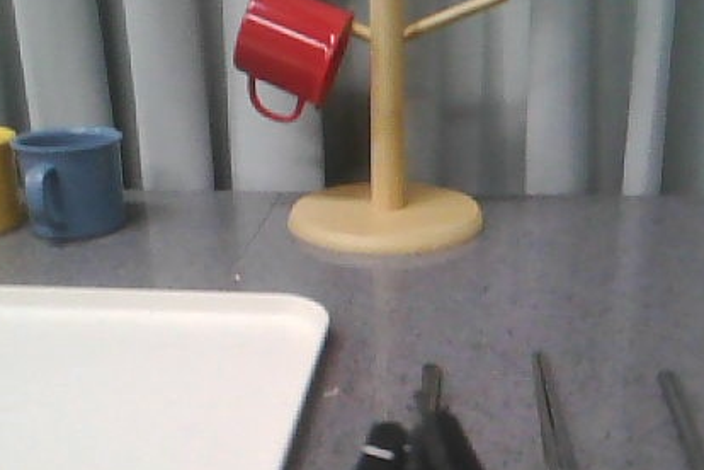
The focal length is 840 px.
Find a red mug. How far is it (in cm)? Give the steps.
Location: (293, 34)
Opposite edges: (237, 36), (333, 74)
Size in the image = sqrt((333 - 237)^2 + (74 - 36)^2) = 103 px
Physical size: about 7.3 cm
Depth = focal length * physical size / size in the image = 840 * 7.3 / 103 = 59.5 cm
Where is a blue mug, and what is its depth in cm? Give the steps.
Location: (70, 166)
Opposite edges: (25, 186), (121, 180)
Size in the image = sqrt((121 - 25)^2 + (186 - 180)^2) = 96 px
Physical size: about 6.8 cm
Depth = focal length * physical size / size in the image = 840 * 6.8 / 96 = 59.5 cm
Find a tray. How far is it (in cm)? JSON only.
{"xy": [77, 447], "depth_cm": 35.4}
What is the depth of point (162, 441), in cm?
35.8
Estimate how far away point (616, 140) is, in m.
0.720
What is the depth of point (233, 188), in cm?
75.2
